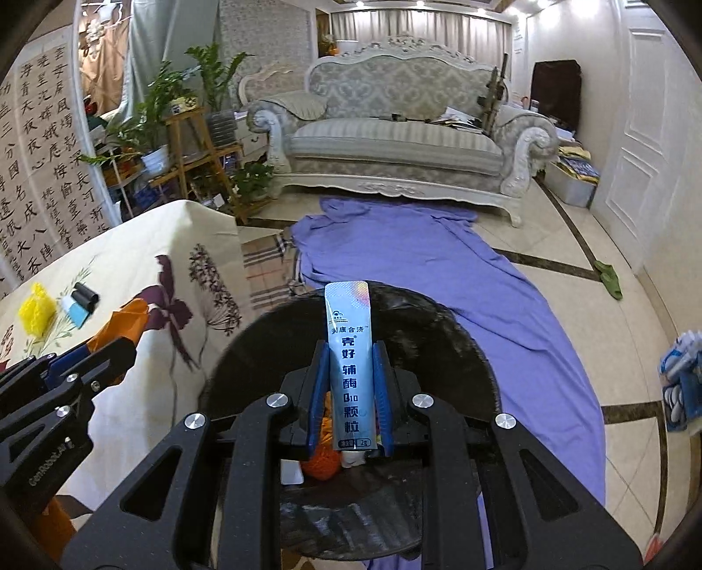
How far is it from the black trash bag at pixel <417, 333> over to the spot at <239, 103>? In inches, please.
approx. 126.4 in
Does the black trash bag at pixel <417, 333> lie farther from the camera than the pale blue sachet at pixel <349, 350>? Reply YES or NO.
YES
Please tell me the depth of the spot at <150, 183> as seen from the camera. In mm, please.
approx. 1014 mm
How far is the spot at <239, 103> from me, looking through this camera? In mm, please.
approx. 2350 mm
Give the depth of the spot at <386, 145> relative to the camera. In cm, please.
approx. 132.5 cm
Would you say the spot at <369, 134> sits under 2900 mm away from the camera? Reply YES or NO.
YES
